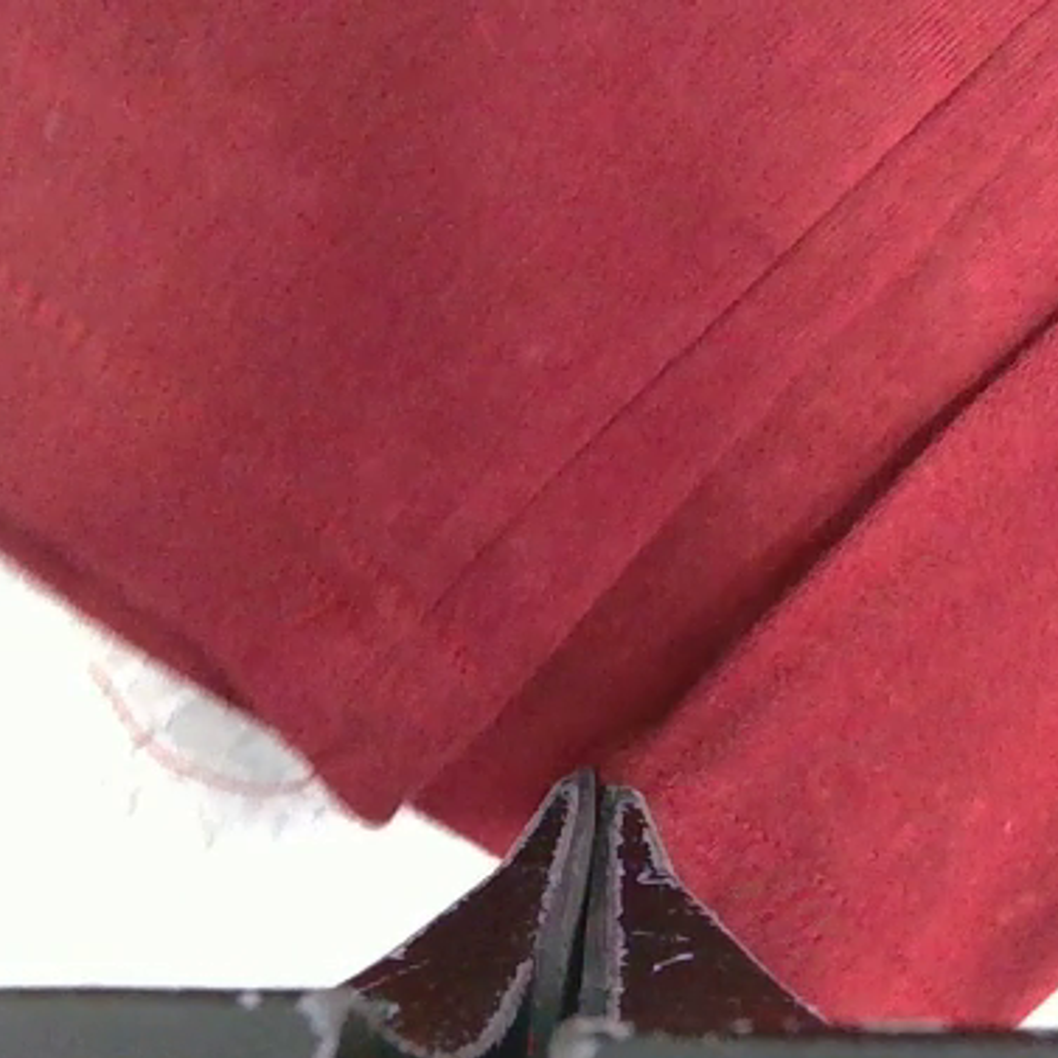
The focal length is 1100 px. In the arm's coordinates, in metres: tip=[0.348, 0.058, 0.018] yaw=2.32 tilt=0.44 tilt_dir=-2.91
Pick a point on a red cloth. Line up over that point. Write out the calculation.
Red cloth: at (961, 436)
Spot straight below the gripper: (592, 775)
Offset right in the image ~ 0.049 m
Offset up in the image ~ 0.047 m
Image right, in the arm's axes = (cos(yaw), sin(yaw)) = (cos(2.32), sin(2.32)) = (-0.681, 0.732)
Image up, in the arm's axes = (-sin(yaw), cos(yaw)) = (-0.732, -0.681)
Move = offset right * image right + offset up * image up = 0.049 * (-0.681, 0.732) + 0.047 * (-0.732, -0.681) = (-0.068, 0.004) m
Target = tip + move = (0.348, 0.058) + (-0.068, 0.004) = (0.280, 0.062) m
Distance to move = sqrt((-0.068)**2 + 0.004**2) = 0.068 m
Lined up to begin with (within 0.02 m)? 0.068 >= 0.02, so no
